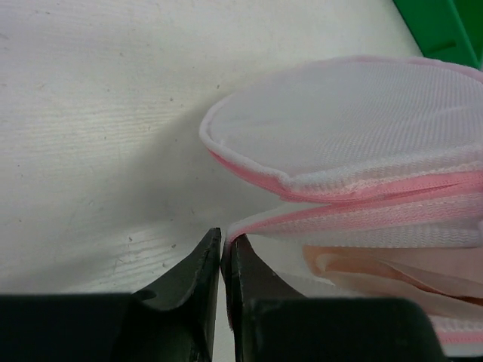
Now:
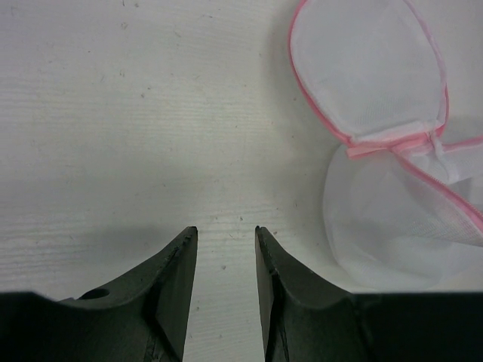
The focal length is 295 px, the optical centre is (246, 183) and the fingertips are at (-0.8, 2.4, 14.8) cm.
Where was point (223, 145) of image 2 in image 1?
[92, 161]
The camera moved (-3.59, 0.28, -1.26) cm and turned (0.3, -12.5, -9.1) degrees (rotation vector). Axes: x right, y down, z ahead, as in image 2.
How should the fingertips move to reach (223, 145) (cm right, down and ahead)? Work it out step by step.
Match in image 1: (92, 161)
Lens distortion: small
Corrected for the turn = (92, 161) rotated by (-0.3, 12.5, 9.1) degrees = (171, 147)
Parallax in x = 171 - 223 = -52 px
Pixels from centre = 171 - 246 = -75 px
Depth = (focal length * move right - pixels from centre * move ahead) / parallax = (295 * (-3.59) - (-75) * (-1.26)) / (-52) = (-1059.05 - 94.5) / (-52) = -1153.55 / (-52) = 22.2 cm
Right of the camera = (x - centre x) * depth / focal length = (223 - 246) * 22.2 / 295 = -1.7 cm
Down from the camera = (y - centre y) * depth / focal length = (145 - 183) * 22.2 / 295 = -2.9 cm
Offset = (right, down, depth) - fingertips = (-1.7, -2.9, 22.2) - (-0.8, 2.4, 14.8) = (-0.9, -5.3, 7.4) cm
Between the fingers? no
